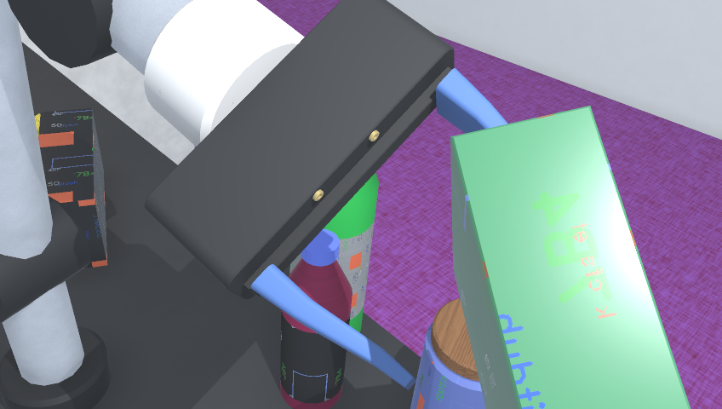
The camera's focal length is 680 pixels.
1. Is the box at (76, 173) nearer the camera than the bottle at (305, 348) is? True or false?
False.
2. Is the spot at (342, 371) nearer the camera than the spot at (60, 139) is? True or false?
True.
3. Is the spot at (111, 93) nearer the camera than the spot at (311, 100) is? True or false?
False.
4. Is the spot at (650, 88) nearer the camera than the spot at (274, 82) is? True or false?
False.
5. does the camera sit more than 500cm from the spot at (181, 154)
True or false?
False.
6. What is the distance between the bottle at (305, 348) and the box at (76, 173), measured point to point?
33.6cm.
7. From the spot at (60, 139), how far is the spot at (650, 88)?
251.5cm.
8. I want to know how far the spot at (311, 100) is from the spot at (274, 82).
1.9cm.
